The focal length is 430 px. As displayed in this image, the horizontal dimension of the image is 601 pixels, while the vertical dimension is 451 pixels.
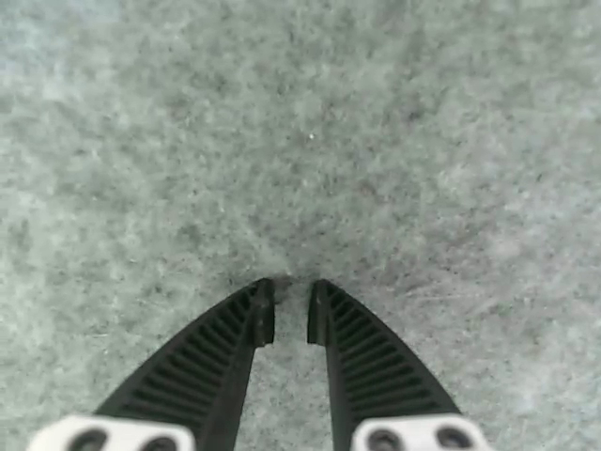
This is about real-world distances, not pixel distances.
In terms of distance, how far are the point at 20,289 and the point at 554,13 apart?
160mm

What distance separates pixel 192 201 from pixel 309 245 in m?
0.035

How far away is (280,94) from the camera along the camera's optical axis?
10.8cm

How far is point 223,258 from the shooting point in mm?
121

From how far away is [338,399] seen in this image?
8.7 centimetres

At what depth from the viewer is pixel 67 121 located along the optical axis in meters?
0.110

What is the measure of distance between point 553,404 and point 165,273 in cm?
12.7

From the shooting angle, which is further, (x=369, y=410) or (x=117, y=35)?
(x=117, y=35)

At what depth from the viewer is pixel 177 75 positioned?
0.107 meters

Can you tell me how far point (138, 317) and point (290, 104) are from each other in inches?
2.98

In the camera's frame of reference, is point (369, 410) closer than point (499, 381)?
Yes

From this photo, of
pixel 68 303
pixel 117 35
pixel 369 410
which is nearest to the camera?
pixel 369 410

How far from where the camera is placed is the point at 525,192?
11.6 centimetres

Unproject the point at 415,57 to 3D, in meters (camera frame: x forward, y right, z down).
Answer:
(0.106, 0.029, -0.040)

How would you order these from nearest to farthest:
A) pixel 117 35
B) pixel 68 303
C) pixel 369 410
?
pixel 369 410, pixel 117 35, pixel 68 303

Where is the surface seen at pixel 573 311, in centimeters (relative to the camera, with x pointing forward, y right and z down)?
(12.5, 8.1, 2.7)

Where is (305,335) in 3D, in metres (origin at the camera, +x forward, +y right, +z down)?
(0.128, 0.003, 0.035)

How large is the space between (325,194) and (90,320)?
0.079m

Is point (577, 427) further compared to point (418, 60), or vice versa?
point (577, 427)

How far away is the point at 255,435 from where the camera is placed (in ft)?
0.455

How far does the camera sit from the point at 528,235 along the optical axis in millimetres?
119

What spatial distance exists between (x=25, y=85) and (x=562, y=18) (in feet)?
0.438

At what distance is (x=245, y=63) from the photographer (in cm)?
10.6
